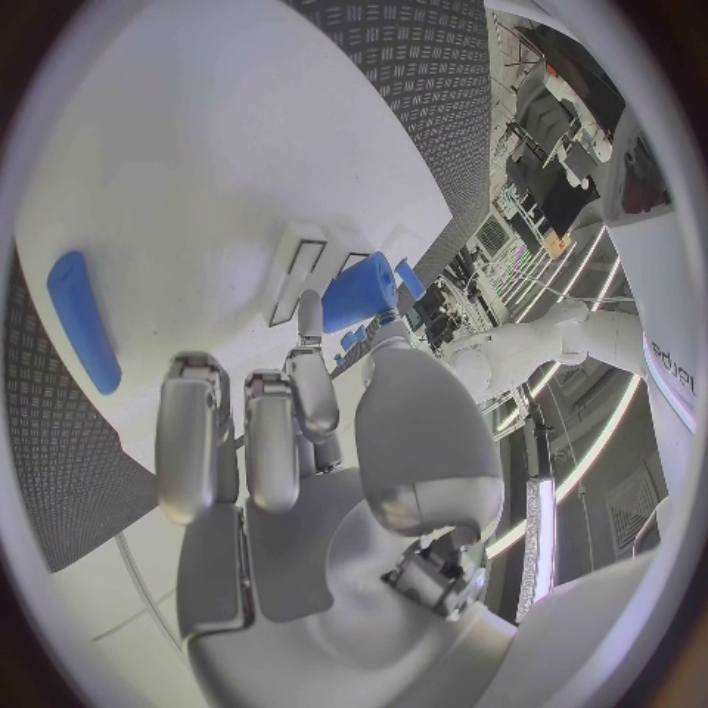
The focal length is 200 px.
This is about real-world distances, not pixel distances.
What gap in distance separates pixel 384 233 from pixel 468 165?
131 mm

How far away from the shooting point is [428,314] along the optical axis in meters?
1.65

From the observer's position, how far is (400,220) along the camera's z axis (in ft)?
0.53

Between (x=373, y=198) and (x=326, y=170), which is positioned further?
(x=373, y=198)

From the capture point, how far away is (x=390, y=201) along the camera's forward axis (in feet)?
0.43

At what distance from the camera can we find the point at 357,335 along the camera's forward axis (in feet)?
1.02

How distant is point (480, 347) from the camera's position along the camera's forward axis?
1.062 ft

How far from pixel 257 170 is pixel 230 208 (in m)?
0.02

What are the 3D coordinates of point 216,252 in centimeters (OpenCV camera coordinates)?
(-5.6, -3.4, 7.1)

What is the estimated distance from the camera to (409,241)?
20.9 centimetres

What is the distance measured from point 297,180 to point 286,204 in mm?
10

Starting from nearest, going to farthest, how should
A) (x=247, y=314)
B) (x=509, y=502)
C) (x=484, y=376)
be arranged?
(x=247, y=314), (x=484, y=376), (x=509, y=502)

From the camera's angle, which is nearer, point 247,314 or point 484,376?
point 247,314

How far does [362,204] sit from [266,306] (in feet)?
0.26

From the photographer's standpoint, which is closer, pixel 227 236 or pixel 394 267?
pixel 227 236

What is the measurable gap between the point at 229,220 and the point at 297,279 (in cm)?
4.7

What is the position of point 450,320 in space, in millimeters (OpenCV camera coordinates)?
(884, -214, 1544)

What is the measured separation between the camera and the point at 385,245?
0.18m

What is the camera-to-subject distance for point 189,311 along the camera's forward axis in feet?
0.26

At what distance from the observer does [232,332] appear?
0.377 ft

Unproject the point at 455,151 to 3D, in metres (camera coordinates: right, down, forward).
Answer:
(0.097, -0.143, 0.126)

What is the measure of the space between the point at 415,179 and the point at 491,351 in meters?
0.31

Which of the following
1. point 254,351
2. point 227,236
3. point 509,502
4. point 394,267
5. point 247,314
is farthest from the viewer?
point 509,502
